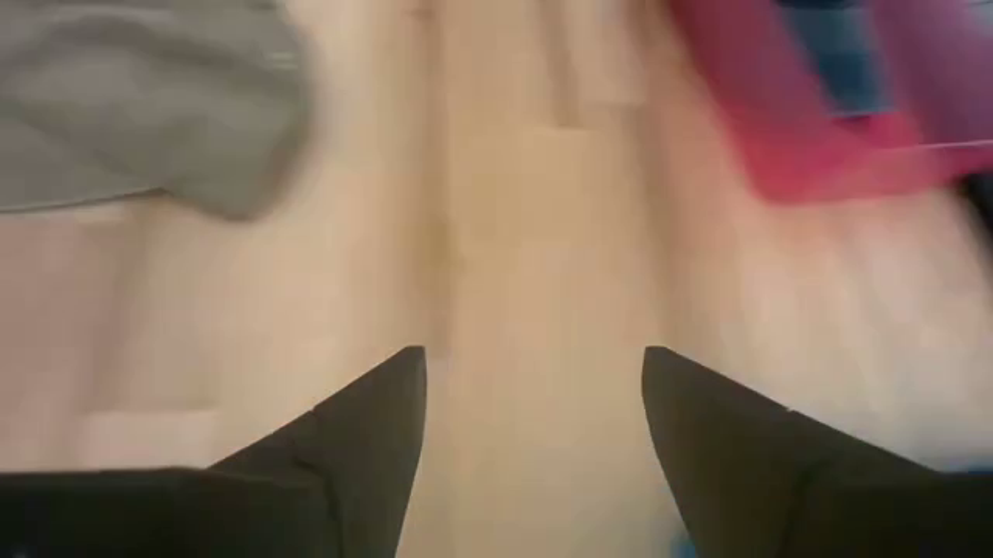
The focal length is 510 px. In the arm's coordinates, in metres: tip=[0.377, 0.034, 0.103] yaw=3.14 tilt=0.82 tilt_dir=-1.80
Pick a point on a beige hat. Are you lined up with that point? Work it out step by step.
Beige hat: pixel (152, 87)
Going straight down, the gripper lands at: (456, 438)
Gap right in the image ≈ -0.132 m
Gap up in the image ≈ 0.124 m
Image right, in the arm's axes = (cos(yaw), sin(yaw)) = (cos(3.14), sin(3.14)) = (-1.000, 0.002)
Image up, in the arm's axes = (-sin(yaw), cos(yaw)) = (-0.002, -1.000)
Move = gap right × image right + gap up × image up = -0.132 × (-1.000, 0.002) + 0.124 × (-0.002, -1.000) = (0.132, -0.124) m
New position = tip + move = (0.377, 0.034) + (0.132, -0.124) = (0.509, -0.090) m
Length of the move = √(0.132² + (-0.124)²) = 0.181 m
Lined up (within 0.02 m)? 0.181 ≥ 0.02, so no
